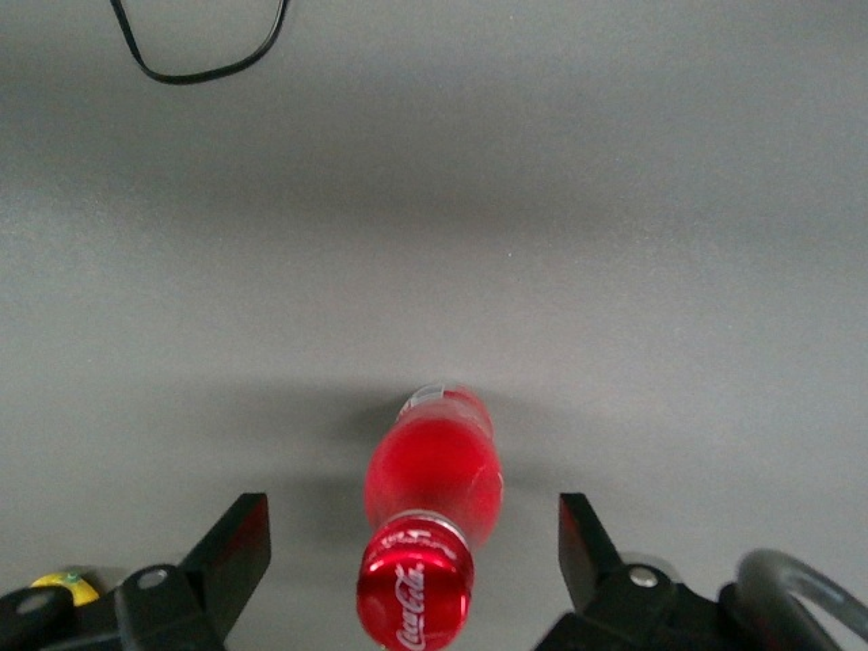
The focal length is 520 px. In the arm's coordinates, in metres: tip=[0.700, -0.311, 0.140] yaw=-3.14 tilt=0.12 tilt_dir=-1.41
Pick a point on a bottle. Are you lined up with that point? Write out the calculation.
Bottle: at (436, 480)
Spot straight below the gripper: (407, 505)
Offset right in the picture ≈ 0.009 m
Offset up in the picture ≈ 0.007 m
Picture right, in the arm's axes = (cos(yaw), sin(yaw)) = (cos(-3.14), sin(-3.14)) = (-1.000, -0.002)
Picture up, in the arm's axes = (-sin(yaw), cos(yaw)) = (0.002, -1.000)
Move = offset right · picture right + offset up · picture up = 0.009 · (-1.000, -0.002) + 0.007 · (0.002, -1.000) = (-0.009, -0.007) m
Goal = tip + move = (0.700, -0.311) + (-0.009, -0.007) = (0.691, -0.318) m
Length of the move = √((-0.009)² + (-0.007)²) = 0.011 m
Lined up (within 0.02 m)? 0.011 < 0.02, so yes
